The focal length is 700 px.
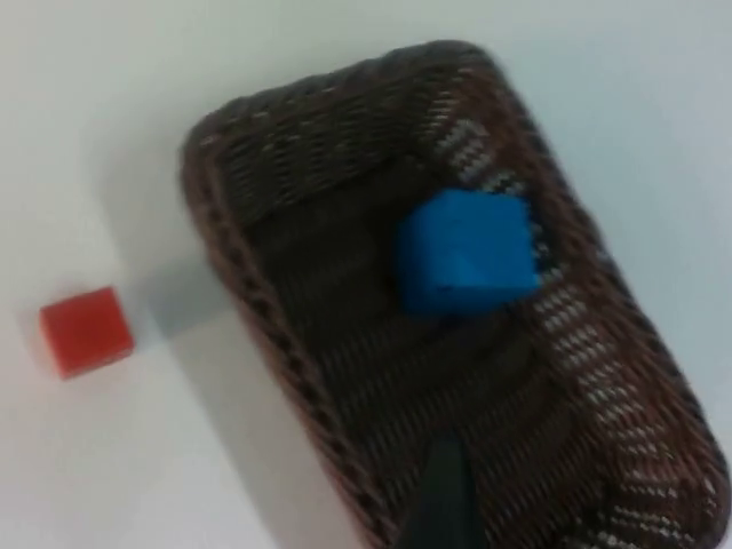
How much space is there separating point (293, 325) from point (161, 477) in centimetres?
9.1

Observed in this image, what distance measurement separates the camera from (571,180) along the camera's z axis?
0.461m

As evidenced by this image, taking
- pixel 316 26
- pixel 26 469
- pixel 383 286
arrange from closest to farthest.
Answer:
pixel 26 469, pixel 383 286, pixel 316 26

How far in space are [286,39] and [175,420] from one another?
0.223 metres

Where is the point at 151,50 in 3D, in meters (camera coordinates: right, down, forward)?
(-0.114, -0.123, 0.369)

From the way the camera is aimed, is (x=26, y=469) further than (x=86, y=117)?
No

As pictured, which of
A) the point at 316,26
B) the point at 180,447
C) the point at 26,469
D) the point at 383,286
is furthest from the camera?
the point at 316,26

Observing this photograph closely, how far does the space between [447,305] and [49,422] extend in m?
0.188

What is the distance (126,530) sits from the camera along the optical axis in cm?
30.3

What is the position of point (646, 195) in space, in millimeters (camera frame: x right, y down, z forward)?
(190, -63, 485)

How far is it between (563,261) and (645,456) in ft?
0.373

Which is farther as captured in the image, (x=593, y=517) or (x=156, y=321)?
(x=593, y=517)

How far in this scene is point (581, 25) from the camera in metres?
0.510

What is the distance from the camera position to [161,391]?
32.4 centimetres

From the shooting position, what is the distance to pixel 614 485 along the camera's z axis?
0.385 meters

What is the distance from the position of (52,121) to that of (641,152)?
0.377 metres

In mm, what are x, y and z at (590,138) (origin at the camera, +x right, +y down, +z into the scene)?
(150, -101, 480)

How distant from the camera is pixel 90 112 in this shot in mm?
347

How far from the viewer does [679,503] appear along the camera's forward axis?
359mm

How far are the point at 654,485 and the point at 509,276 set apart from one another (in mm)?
142

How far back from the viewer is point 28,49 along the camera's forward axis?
34.2 cm

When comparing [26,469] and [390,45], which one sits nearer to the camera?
[26,469]

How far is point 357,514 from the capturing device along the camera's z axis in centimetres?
27.4
